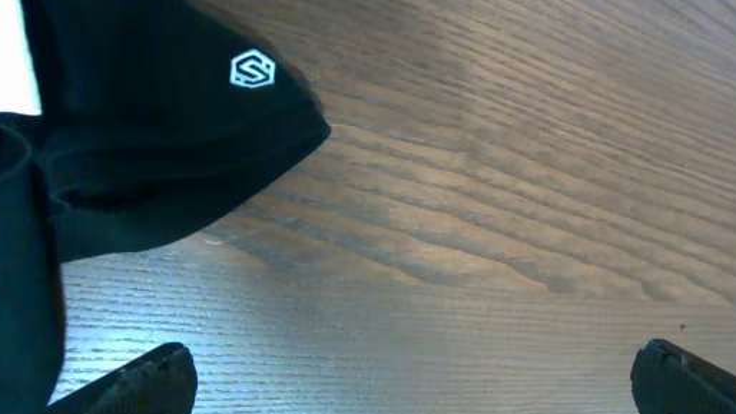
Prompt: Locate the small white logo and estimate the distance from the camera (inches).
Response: <252, 69>, 7 inches

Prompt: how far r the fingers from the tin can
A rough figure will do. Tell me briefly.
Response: No tin can in view, so I can't say.

